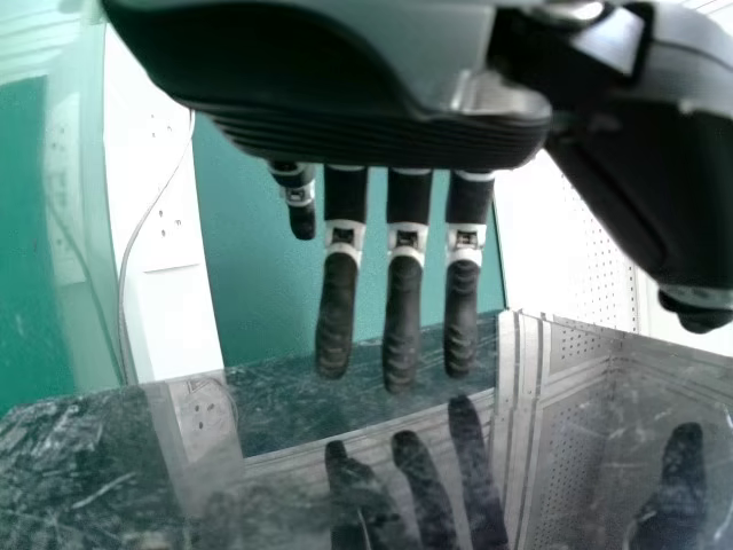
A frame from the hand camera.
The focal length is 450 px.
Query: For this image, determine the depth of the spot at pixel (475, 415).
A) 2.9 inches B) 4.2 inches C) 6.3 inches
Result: C
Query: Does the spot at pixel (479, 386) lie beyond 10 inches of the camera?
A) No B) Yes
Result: A
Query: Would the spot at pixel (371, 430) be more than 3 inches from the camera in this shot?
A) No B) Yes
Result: B
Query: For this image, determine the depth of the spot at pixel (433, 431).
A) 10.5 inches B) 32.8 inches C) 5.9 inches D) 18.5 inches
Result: C
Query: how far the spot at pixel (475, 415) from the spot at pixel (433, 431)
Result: 0.8 inches
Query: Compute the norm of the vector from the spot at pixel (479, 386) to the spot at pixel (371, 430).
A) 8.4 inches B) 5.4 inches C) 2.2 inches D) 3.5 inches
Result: C
